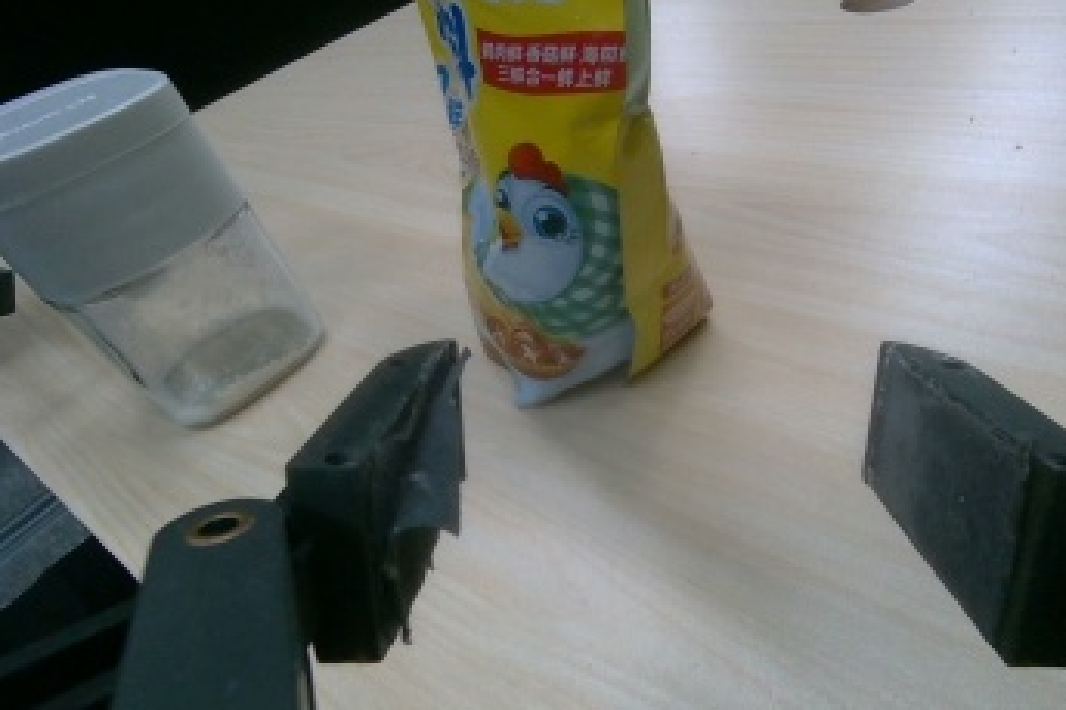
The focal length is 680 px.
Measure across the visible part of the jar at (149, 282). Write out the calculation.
Physical span: about 12.9 cm
Edges: (31, 94), (233, 414)
Apparent span = sqrt((233 - 31)^2 + (414 - 94)^2) = 378 px
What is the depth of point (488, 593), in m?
0.189
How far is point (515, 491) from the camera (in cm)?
21.2
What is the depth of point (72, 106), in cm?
22.8
